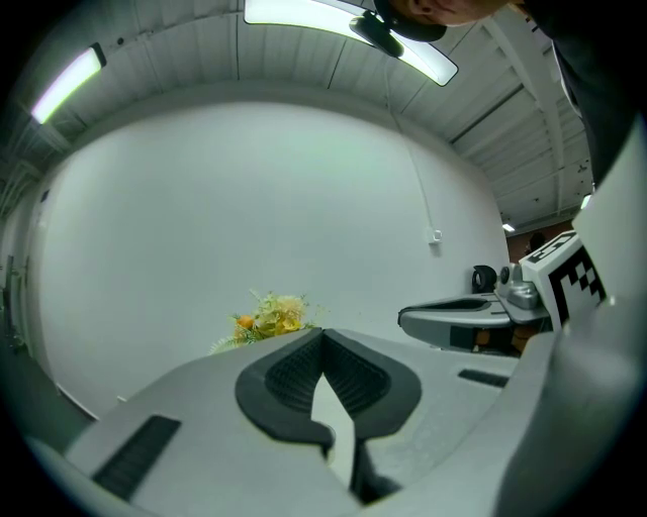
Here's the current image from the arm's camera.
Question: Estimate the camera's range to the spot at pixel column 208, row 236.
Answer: It's 0.467 m away.

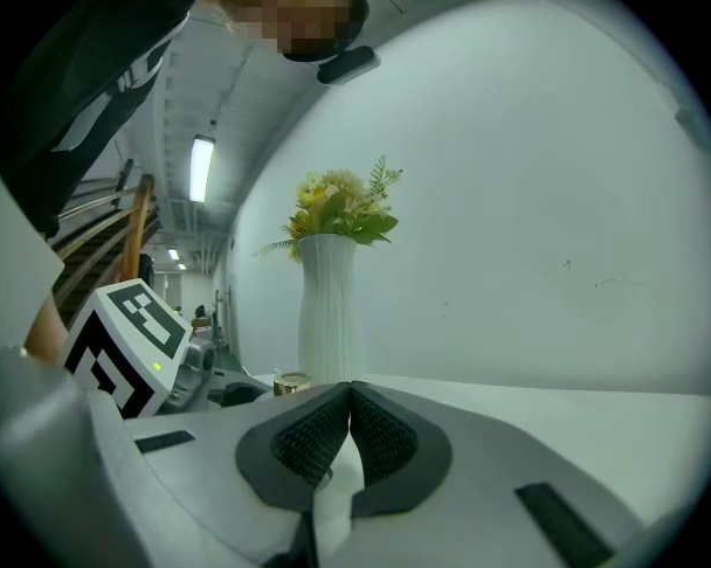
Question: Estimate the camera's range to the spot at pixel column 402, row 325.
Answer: It's 0.433 m away.

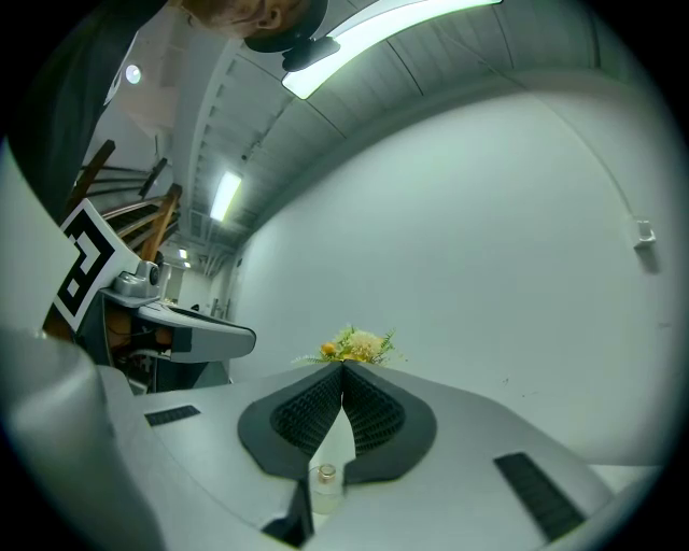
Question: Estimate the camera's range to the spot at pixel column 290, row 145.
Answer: It's 1.222 m away.

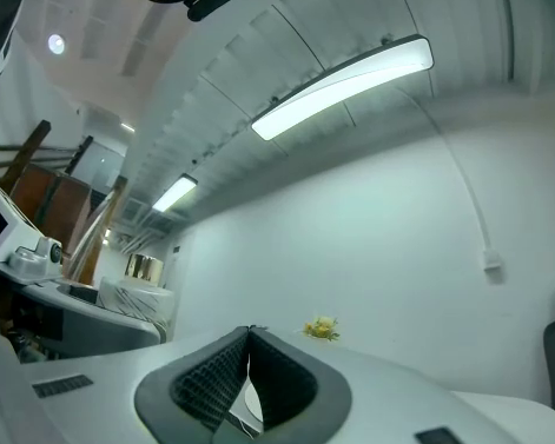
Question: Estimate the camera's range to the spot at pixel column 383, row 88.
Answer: It's 1.100 m away.

